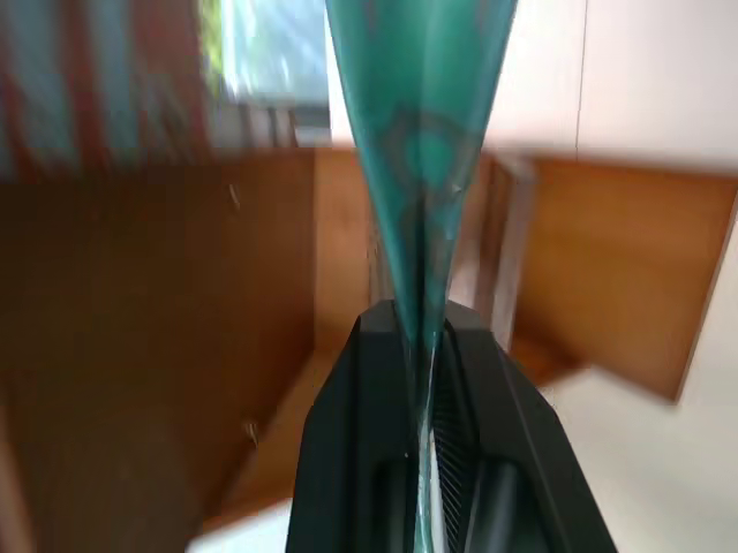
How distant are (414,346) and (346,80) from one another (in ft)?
0.145

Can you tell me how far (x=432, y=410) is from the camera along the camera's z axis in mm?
78

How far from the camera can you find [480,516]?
62 mm

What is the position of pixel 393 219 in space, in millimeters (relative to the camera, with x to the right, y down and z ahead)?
(3, -10, 72)

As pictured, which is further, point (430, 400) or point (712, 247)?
point (712, 247)

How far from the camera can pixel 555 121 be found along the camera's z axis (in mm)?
350

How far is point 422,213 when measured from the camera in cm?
7.2

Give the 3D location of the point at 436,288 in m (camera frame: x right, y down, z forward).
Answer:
(0.010, 0.001, 0.074)

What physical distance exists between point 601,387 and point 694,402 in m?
0.065

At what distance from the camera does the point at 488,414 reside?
6.3cm

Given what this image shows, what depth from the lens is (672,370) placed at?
0.984ft

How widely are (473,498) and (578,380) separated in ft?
1.141

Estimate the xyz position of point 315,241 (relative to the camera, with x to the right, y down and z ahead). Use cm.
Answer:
(-4.2, -3.0, 33.3)

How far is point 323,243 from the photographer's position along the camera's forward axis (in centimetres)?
33.4

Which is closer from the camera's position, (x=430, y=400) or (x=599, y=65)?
(x=430, y=400)

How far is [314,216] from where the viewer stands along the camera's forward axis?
12.88 inches

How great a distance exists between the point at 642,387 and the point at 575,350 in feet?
0.175

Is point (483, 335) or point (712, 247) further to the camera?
point (712, 247)

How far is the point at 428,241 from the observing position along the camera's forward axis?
7.3cm

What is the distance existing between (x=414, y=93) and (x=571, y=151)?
1.037 feet
